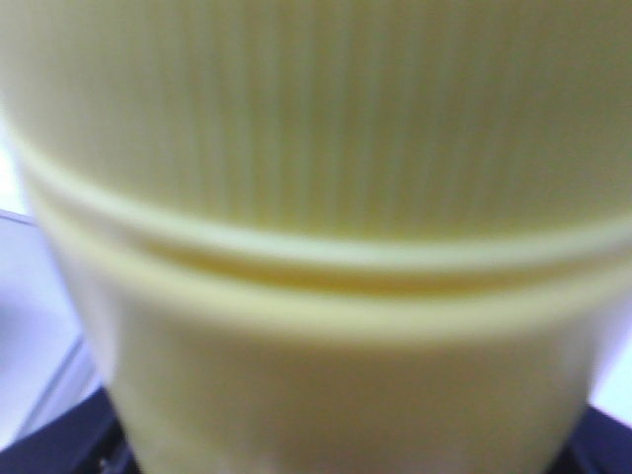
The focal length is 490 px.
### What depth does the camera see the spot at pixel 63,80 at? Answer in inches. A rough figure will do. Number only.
7

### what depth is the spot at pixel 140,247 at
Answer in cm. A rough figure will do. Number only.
18

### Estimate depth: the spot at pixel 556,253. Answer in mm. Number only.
233

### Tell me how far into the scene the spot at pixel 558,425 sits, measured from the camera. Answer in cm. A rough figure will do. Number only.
7

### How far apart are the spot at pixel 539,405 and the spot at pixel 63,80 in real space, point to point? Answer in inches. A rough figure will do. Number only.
7

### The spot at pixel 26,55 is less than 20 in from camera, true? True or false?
True.

